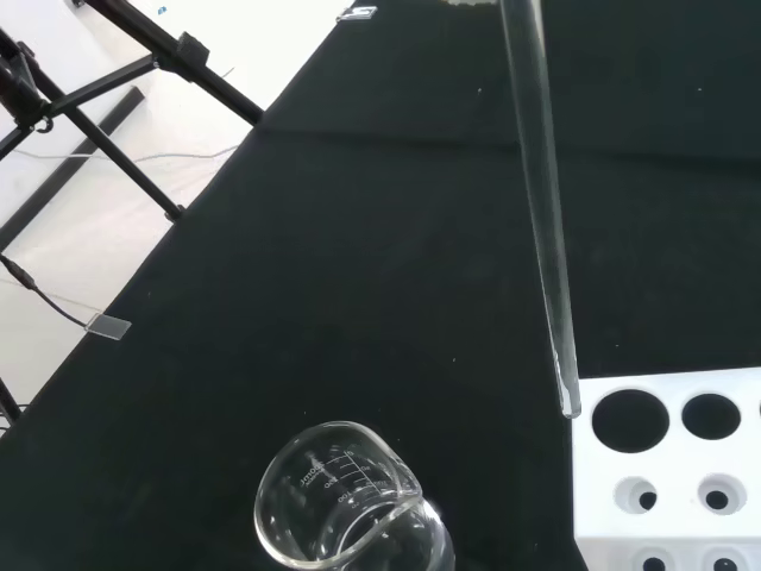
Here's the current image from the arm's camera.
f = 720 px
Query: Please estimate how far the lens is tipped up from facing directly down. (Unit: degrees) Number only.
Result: 45
